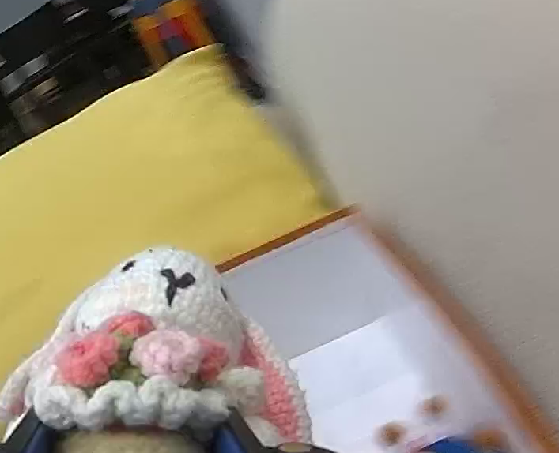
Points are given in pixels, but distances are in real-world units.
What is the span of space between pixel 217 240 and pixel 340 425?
0.732 ft

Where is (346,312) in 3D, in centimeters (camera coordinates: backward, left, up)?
(-46.9, -5.5, -6.8)

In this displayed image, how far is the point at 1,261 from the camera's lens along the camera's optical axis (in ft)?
1.954

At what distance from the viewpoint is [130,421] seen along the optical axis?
11.4 centimetres

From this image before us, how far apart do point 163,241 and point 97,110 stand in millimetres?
226

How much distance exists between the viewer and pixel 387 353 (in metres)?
0.444

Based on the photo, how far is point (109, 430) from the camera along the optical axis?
11.6cm

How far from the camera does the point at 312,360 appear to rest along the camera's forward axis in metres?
0.472

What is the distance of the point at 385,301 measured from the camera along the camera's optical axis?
1.496ft

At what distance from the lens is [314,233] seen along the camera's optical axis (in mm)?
449

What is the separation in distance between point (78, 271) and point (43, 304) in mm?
50

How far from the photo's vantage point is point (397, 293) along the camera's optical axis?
1.395 ft

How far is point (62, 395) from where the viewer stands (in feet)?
0.369

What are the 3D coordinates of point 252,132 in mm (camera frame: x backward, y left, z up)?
(-620, 27, 100)

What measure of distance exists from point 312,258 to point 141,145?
0.274 m

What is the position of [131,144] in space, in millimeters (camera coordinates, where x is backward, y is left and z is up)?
(-635, 162, 94)
